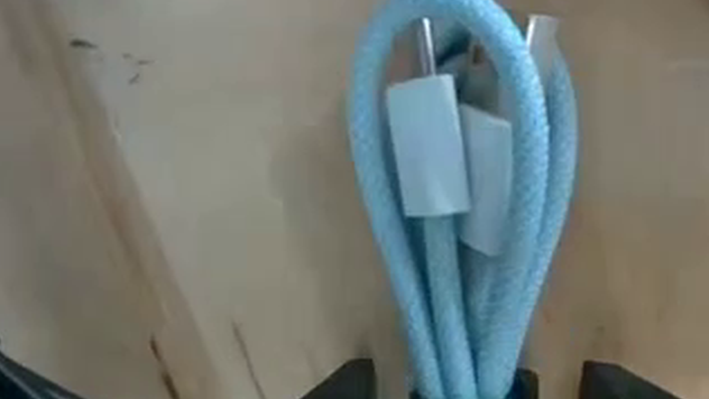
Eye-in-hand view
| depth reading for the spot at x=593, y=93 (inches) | 3.7 |
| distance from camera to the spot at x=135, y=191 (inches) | 4.0 |
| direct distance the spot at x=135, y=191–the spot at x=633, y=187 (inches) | 2.6 |
